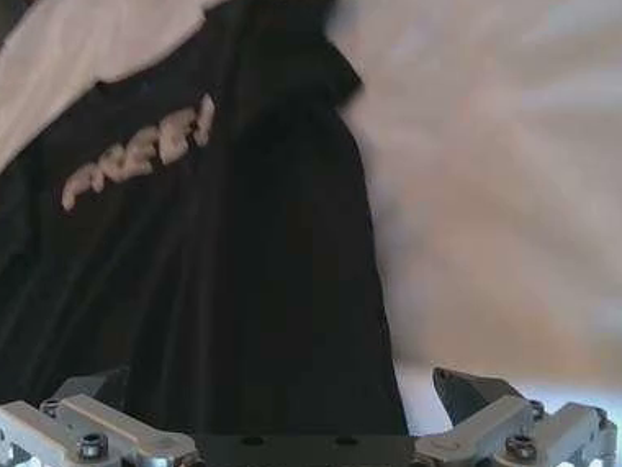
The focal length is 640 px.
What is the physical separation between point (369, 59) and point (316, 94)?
4.8 centimetres

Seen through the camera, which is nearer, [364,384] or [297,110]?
[364,384]

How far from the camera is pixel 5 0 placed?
9.819 ft

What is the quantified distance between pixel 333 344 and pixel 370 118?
183 mm

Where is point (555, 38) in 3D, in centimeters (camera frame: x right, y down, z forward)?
(13.4, -10.7, 36.3)

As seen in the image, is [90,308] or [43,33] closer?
[90,308]

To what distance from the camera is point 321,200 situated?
0.376 metres

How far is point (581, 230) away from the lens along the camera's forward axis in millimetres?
282

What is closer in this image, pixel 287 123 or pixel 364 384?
pixel 364 384

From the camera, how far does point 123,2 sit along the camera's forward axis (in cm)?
97.1

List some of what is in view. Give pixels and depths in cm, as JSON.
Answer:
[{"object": "cloth", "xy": [164, 261], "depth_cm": 41.2}]

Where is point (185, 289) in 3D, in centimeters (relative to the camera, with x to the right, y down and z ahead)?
(-7.0, 3.1, 35.5)

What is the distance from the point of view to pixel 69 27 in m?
1.095

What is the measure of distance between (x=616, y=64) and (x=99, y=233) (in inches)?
14.51

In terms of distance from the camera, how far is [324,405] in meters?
0.273

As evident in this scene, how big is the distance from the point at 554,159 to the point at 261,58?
11.60 inches

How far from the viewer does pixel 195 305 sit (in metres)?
0.342

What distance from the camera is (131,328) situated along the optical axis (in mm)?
381
